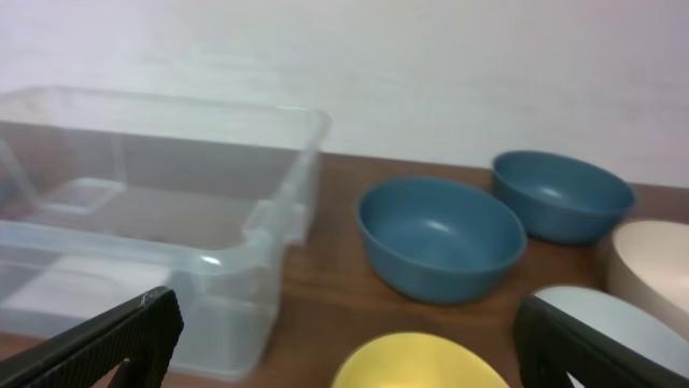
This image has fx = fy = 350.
Thinking about the blue-grey bowl located at (444, 235), would the yellow bowl located at (405, 360) need to go farther away from the camera or closer to the camera to end up in the same spot? Answer: farther
Do you think the blue-grey bowl located at (444, 235) is too wide for the gripper fingers if they open to 0.3 m? (Y/N) Answer: N
As seen in the frame, should the yellow bowl located at (405, 360) be carried up or down to reach the blue-grey bowl located at (444, 235)? Answer: up
